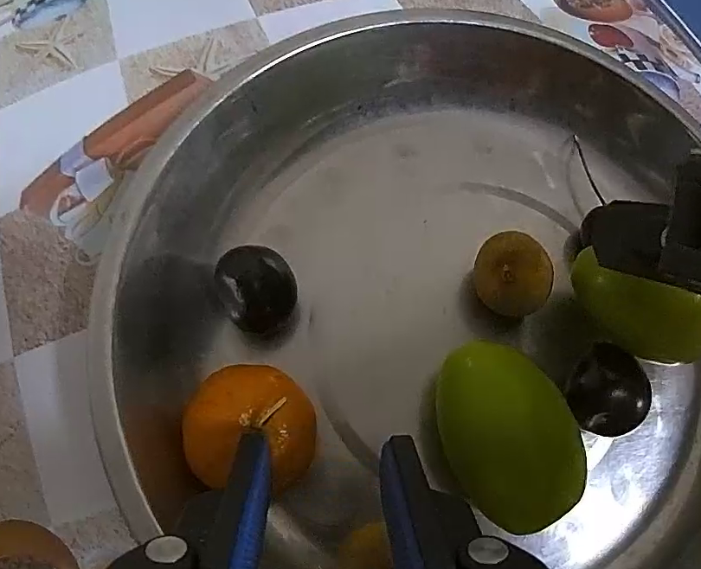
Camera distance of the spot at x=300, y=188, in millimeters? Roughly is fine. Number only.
186
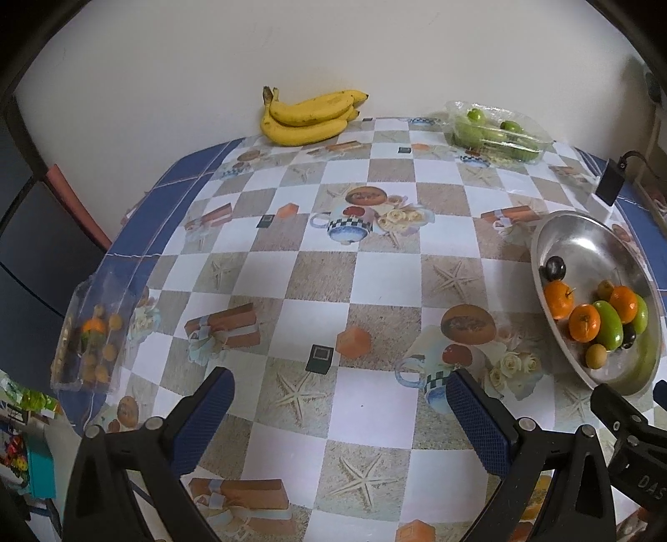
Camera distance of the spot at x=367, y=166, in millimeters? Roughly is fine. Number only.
346
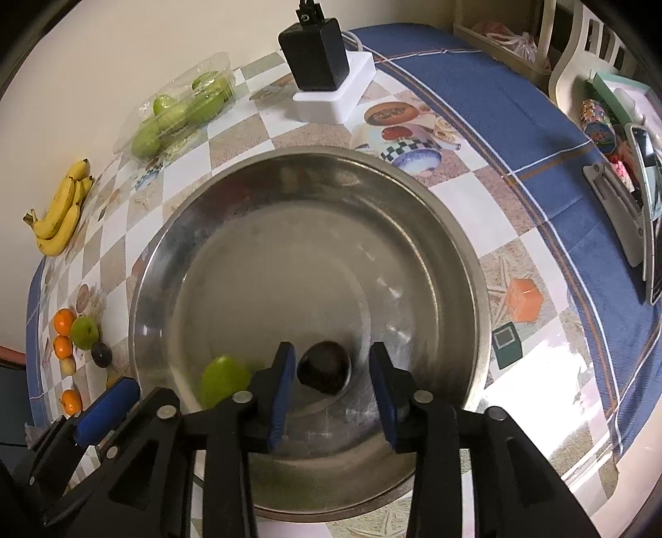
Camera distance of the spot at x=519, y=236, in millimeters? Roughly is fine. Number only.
139
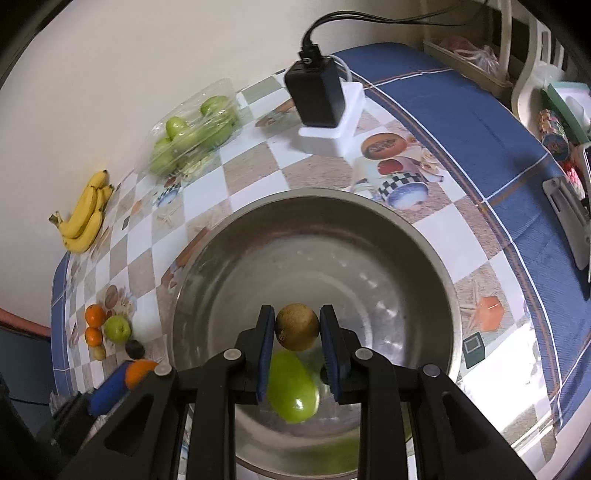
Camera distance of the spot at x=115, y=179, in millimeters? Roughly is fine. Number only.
388
